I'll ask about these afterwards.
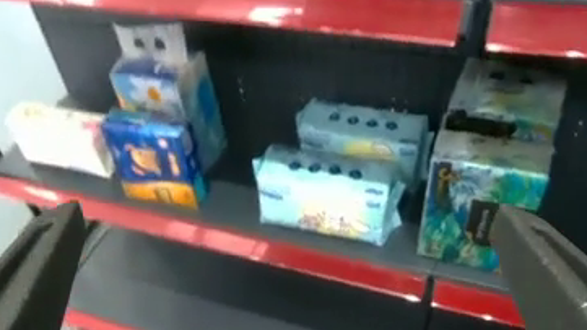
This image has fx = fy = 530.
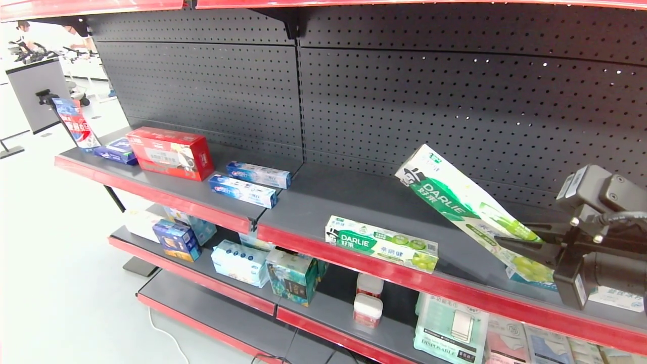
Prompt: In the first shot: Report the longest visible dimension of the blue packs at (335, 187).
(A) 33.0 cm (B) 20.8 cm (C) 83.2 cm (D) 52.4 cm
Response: (B) 20.8 cm

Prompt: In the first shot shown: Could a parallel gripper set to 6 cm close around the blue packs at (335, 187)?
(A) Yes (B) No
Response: (B) No

